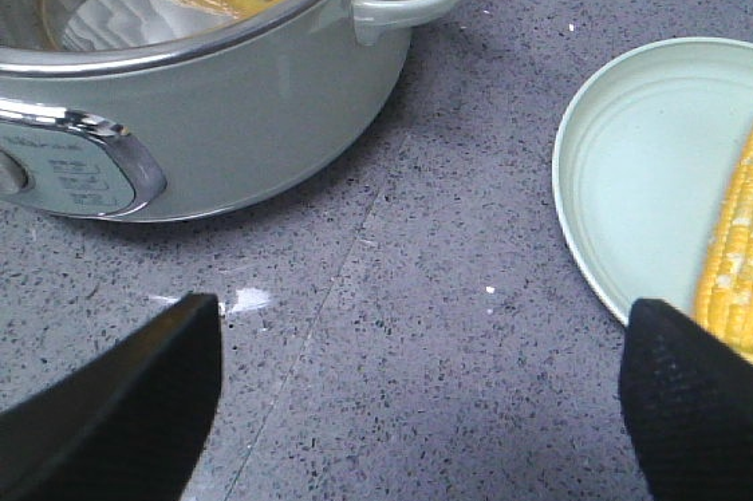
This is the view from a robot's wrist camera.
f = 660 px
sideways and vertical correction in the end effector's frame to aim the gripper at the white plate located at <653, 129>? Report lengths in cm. 12.7 cm right; 3.7 cm down
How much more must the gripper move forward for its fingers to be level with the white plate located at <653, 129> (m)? 0.255 m
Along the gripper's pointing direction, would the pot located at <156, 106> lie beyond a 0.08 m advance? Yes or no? yes
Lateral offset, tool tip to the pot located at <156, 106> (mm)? 95 mm left
